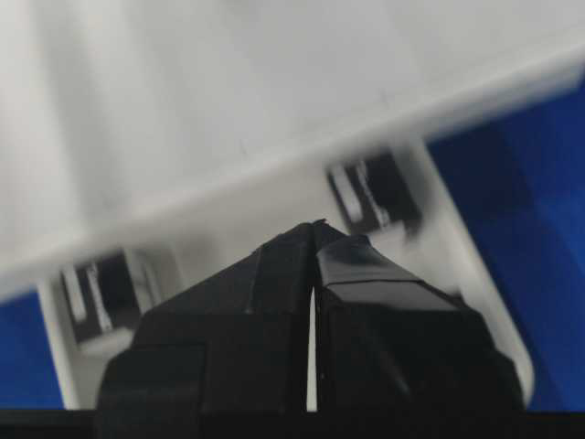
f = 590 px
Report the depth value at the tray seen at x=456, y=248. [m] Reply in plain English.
Around 0.392 m.

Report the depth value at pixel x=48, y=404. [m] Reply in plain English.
Around 0.432 m.

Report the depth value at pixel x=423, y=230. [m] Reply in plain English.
Around 0.421 m.

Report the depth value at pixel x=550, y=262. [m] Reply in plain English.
Around 0.413 m.

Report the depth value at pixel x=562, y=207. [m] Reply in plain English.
Around 0.423 m.

